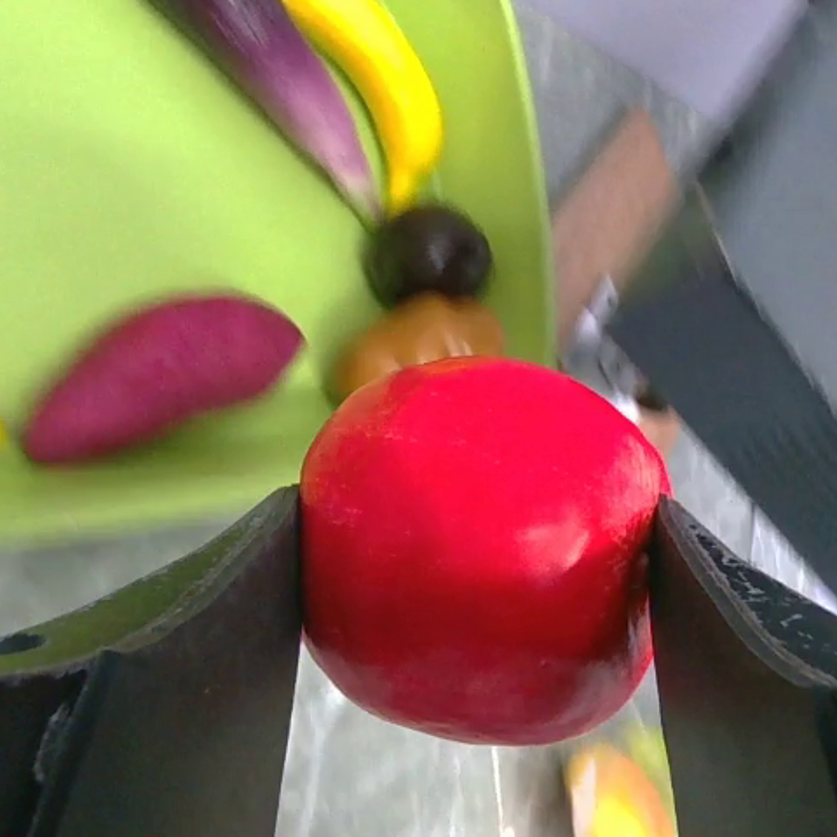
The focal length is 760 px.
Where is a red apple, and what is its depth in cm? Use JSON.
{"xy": [482, 478], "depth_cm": 11.9}
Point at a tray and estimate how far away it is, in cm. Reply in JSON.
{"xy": [40, 175], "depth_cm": 29.2}
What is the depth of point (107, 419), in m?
0.272
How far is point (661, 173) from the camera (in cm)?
67.3
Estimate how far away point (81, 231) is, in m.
0.301
